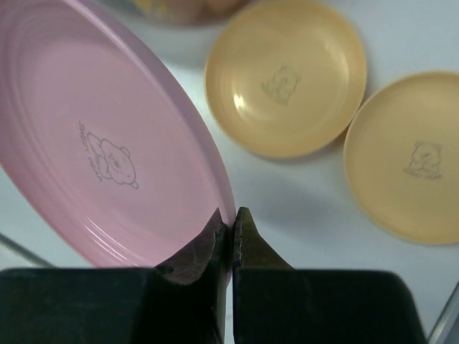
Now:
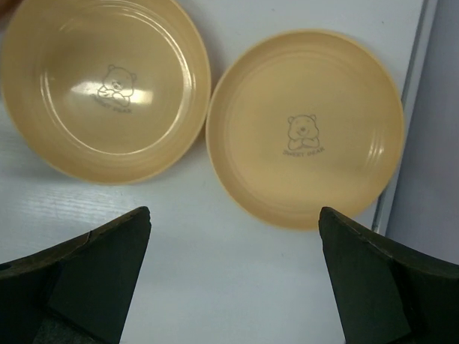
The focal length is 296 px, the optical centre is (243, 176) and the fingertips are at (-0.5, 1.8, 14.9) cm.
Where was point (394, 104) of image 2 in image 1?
out of view
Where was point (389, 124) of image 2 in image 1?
out of view
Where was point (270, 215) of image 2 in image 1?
[378, 218]
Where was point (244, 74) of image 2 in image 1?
[389, 98]
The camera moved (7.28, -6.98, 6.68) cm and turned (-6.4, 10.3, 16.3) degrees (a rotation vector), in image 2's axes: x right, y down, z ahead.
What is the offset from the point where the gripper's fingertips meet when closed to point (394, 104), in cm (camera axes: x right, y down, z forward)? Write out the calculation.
Same point in image 1: out of view, so can't triangulate
Depth by eye ≈ 29.7 cm
Right of the camera ≈ 15.3 cm
Down from the camera ≈ -7.3 cm
From the fingertips = (right, down, depth) − fingertips = (15.3, -7.3, 29.7) − (-0.5, 1.8, 14.9) = (15.8, -9.1, 14.8) cm
Between the fingers? no
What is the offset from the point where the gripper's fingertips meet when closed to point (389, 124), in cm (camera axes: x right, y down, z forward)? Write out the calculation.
Same point in image 1: out of view, so can't triangulate
Depth by eye ≈ 30.6 cm
Right of the camera = (x − centre x) × depth / focal length = (389 − 243) × 30.6 / 296 = 15.1 cm
Down from the camera = (y − centre y) × depth / focal length = (124 − 176) × 30.6 / 296 = -5.4 cm
From the fingertips = (right, down, depth) − fingertips = (15.1, -5.4, 30.6) − (-0.5, 1.8, 14.9) = (15.6, -7.2, 15.7) cm
Between the fingers? no
